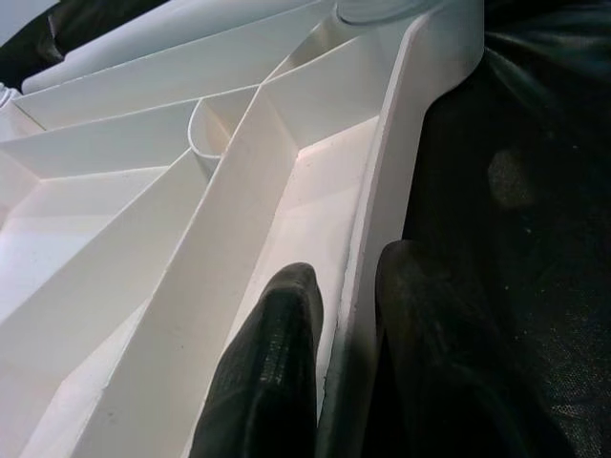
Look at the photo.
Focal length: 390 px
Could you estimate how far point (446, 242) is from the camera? about 126 mm
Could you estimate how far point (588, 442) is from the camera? about 81 mm
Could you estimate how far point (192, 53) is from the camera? about 230 mm
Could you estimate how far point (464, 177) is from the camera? about 140 mm
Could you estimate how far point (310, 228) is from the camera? about 158 mm
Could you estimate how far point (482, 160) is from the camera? about 142 mm
